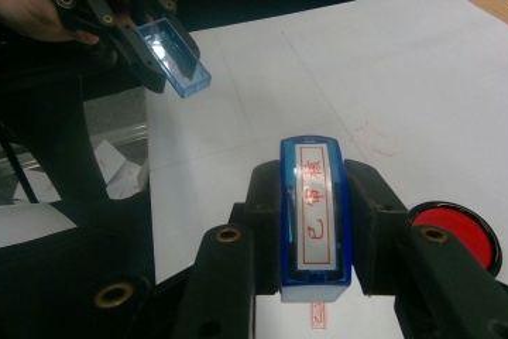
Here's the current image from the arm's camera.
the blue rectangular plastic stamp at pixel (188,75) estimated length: 55 millimeters
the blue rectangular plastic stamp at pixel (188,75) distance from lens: 194 millimeters
